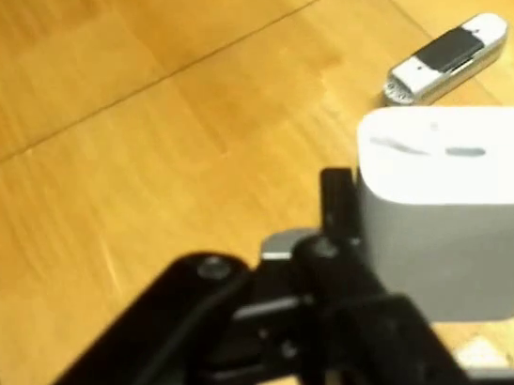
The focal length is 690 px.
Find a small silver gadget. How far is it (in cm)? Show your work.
Position in the image: (451, 58)
Edge pixels: (386, 102), (506, 22)
Apparent size = sqrt((506 - 386)^2 + (102 - 22)^2) = 144 px
Real size: about 8.9 cm
Distance = focal length * real size / apparent size = 690 * 8.9 / 144 = 42.6 cm
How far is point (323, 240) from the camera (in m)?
0.13
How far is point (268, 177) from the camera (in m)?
0.39
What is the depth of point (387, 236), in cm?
14.6
